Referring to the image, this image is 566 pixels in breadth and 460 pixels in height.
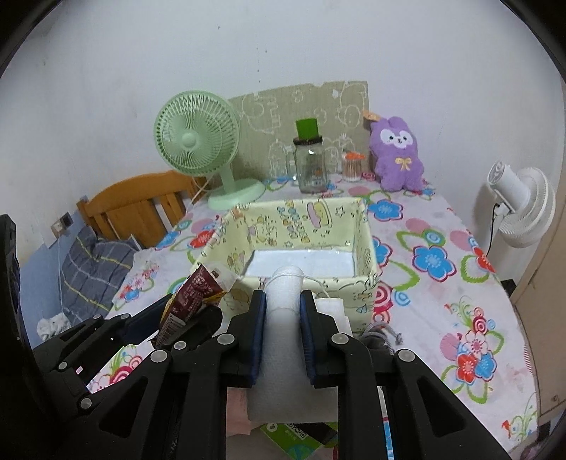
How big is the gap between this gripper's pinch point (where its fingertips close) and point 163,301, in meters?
0.087

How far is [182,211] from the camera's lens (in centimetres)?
78.2

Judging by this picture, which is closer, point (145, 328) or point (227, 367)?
point (227, 367)

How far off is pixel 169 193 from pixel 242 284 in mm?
695

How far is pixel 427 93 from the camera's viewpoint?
1.337ft

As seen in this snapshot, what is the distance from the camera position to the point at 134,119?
0.578 m

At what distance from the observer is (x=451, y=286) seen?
0.785 ft

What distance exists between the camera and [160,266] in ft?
1.338

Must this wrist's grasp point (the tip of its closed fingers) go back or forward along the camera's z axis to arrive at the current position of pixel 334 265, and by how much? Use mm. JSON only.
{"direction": "forward", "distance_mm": 183}

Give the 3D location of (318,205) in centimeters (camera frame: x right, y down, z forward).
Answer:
(5.2, -5.2, 29.9)

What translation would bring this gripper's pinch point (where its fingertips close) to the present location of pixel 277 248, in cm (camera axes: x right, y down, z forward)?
(-0.7, -2.6, 22.6)

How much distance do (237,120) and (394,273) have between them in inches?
16.38

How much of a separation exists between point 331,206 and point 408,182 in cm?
30.3

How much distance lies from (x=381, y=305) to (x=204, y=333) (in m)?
0.225

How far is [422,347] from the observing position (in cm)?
19.0

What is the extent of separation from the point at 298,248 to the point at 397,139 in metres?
0.388

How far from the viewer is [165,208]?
78.3 cm

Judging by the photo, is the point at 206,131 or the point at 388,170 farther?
the point at 388,170

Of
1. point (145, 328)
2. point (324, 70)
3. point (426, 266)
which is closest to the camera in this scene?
point (145, 328)

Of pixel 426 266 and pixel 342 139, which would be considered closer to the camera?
pixel 426 266

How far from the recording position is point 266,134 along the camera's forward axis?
592 millimetres

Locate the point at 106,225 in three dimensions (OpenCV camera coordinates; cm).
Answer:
(-97.5, -9.4, 92.6)

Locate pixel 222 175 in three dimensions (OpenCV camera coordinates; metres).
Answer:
(-0.161, -0.183, 0.564)

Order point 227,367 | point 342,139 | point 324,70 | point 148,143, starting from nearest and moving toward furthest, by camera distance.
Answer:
point 227,367, point 324,70, point 342,139, point 148,143

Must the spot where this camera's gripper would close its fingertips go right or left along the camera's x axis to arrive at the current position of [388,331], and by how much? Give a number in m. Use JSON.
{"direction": "right", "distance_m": 0.125}

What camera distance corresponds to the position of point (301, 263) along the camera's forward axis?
32.7 centimetres

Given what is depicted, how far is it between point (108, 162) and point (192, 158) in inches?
26.02
